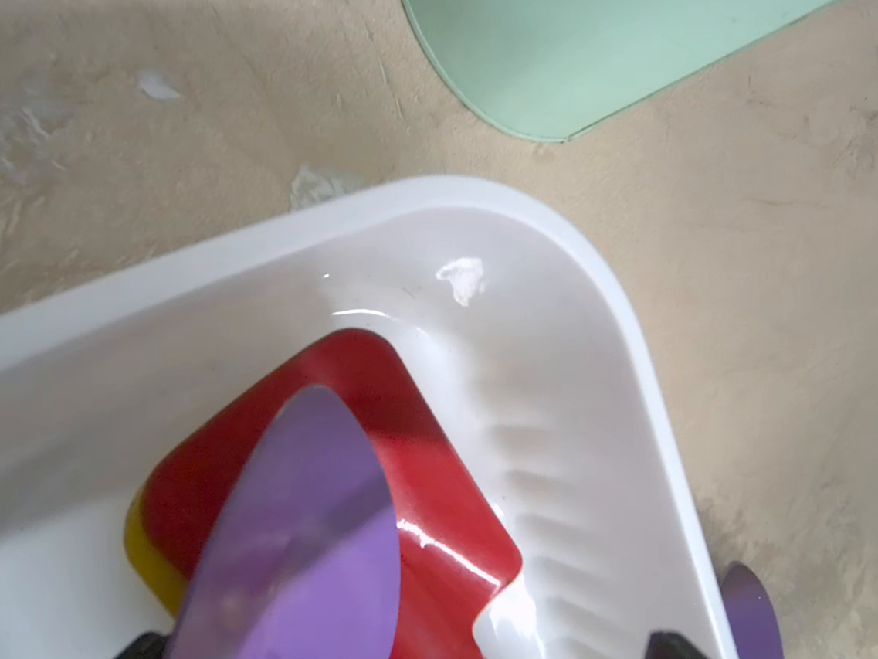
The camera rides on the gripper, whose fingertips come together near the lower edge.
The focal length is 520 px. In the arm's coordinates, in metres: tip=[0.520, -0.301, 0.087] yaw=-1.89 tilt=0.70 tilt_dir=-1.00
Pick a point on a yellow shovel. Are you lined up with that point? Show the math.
Yellow shovel: pixel (146, 557)
Where the gripper would land, going straight down: (316, 563)
Error right in the picture ≈ -0.044 m
Error up in the picture ≈ 0.013 m
Picture right, in the arm's axes = (cos(yaw), sin(yaw)) = (cos(-1.89), sin(-1.89)) = (-0.314, -0.949)
Picture up, in the arm's axes = (-sin(yaw), cos(yaw)) = (0.949, -0.314)
Move = error right · picture right + error up · picture up = -0.044 · (-0.314, -0.949) + 0.013 · (0.949, -0.314) = (0.026, 0.038) m
Goal = tip + move = (0.520, -0.301) + (0.026, 0.038) = (0.546, -0.263) m
Distance to move = √(0.026² + 0.038²) = 0.046 m
Lined up (within 0.02 m)? 0.046 ≥ 0.02, so no
